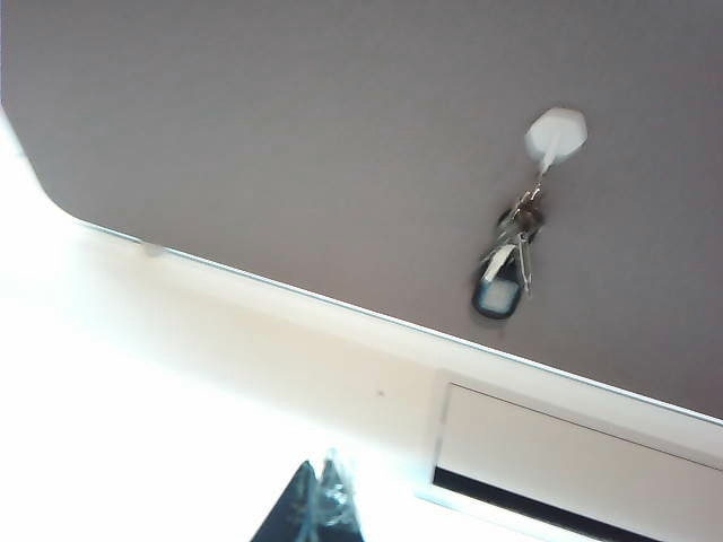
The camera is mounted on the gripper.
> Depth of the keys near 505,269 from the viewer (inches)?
15.0 inches
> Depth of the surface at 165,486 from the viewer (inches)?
15.5 inches
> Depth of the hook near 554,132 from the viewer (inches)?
11.8 inches
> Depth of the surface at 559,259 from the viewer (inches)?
14.6 inches
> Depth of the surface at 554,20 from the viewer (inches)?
10.1 inches
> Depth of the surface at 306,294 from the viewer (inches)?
20.3 inches
